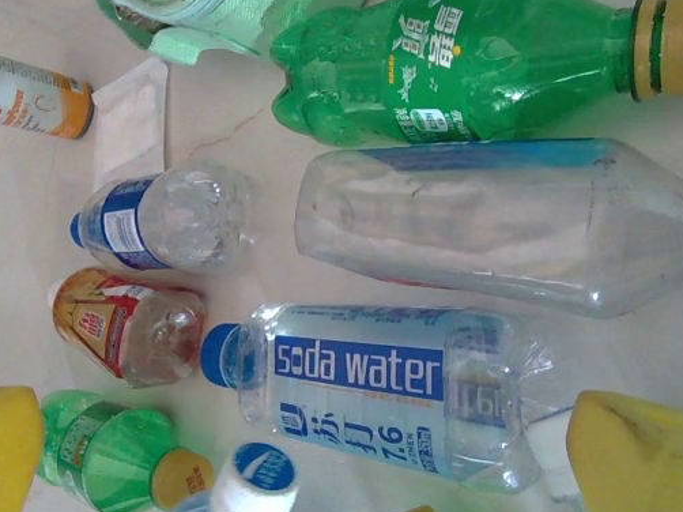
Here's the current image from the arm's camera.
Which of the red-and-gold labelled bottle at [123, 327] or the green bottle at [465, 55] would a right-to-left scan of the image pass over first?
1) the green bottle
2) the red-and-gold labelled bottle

1) the green bottle

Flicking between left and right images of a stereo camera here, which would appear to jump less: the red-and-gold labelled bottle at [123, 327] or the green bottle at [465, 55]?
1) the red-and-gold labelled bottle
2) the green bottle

1) the red-and-gold labelled bottle

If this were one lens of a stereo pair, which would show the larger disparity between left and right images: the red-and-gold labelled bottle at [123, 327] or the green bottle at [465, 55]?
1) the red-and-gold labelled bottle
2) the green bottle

2) the green bottle

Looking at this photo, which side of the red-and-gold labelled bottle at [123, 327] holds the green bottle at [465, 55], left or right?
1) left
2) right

2) right

